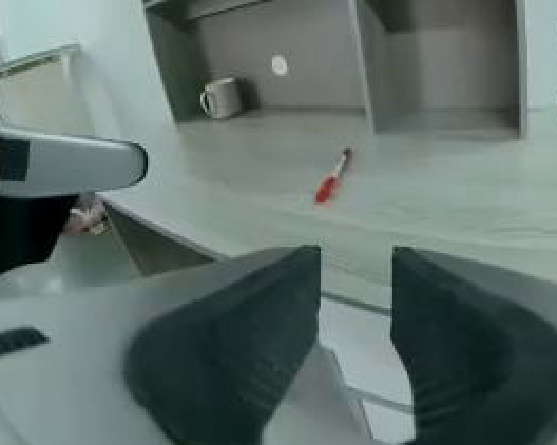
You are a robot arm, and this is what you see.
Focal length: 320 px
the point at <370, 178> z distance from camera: 41.9 cm
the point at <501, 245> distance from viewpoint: 25.9 cm
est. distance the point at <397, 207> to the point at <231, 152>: 36.5 cm
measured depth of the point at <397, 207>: 35.3 cm
